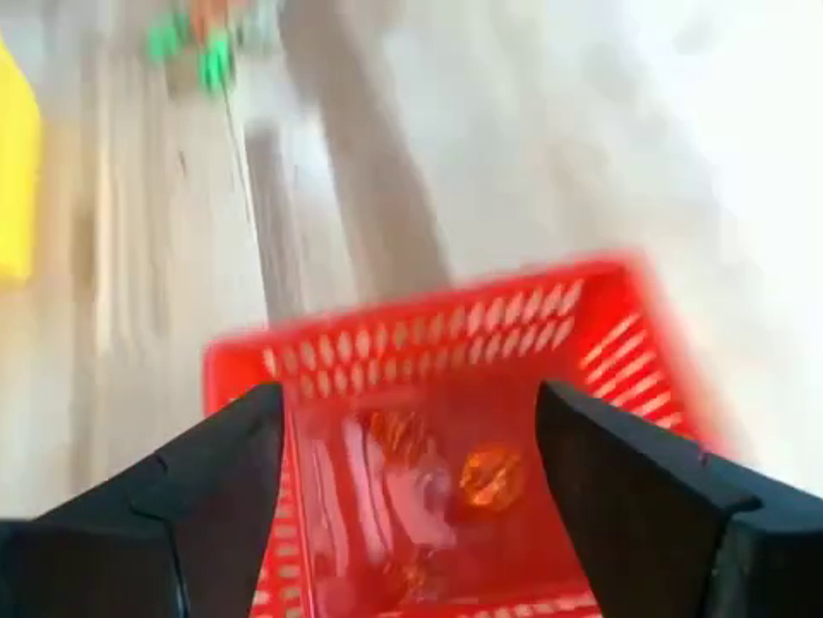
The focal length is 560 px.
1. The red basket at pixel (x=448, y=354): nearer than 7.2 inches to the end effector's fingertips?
yes
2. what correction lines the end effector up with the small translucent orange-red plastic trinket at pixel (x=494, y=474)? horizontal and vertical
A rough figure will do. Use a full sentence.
Getting the TCP in line with the small translucent orange-red plastic trinket at pixel (x=494, y=474) takes 2 inches to the right and 3 inches down.
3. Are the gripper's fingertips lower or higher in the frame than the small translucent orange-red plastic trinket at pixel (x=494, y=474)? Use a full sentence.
The gripper's fingertips are higher in the frame.
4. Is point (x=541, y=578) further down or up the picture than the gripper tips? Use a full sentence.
In the picture, point (x=541, y=578) appears further down.
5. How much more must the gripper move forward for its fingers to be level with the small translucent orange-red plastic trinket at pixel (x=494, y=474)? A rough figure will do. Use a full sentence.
For the fingertips to be even with the small translucent orange-red plastic trinket at pixel (x=494, y=474), the arm must advance 3 inches.
